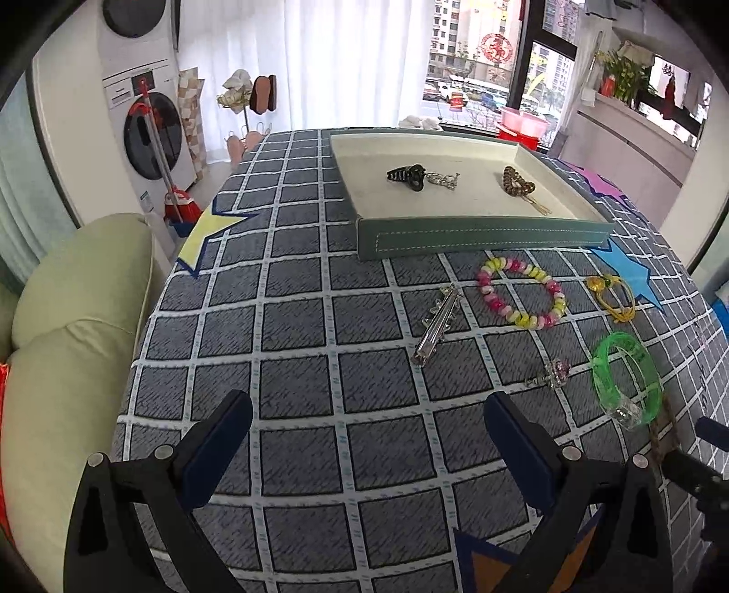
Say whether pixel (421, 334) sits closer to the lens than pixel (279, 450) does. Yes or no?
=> no
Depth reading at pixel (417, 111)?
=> Close to 146.9 cm.
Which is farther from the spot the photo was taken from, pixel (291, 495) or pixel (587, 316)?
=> That's pixel (587, 316).
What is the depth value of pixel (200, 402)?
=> Estimated at 12.9 cm.
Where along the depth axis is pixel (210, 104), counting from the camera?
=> Its depth is about 122.7 cm.
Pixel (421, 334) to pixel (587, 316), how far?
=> Roughly 14.3 cm.
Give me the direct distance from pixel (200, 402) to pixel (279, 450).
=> Around 5.3 cm, point to point.
